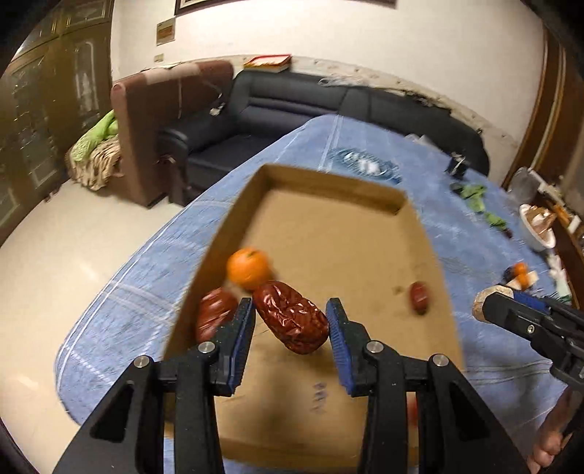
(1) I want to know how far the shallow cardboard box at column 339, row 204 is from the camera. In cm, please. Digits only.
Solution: 29.5
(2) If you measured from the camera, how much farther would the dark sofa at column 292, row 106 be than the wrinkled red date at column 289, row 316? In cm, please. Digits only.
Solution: 112.2
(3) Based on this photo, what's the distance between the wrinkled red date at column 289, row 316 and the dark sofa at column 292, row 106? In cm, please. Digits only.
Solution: 144.9
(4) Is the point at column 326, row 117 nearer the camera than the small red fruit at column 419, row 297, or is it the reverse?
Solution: small red fruit at column 419, row 297
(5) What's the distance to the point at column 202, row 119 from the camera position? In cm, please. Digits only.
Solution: 119.3
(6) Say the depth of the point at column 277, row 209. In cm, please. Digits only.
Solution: 27.1
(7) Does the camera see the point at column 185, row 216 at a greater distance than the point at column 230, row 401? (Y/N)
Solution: Y
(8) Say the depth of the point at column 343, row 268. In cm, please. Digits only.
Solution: 21.7
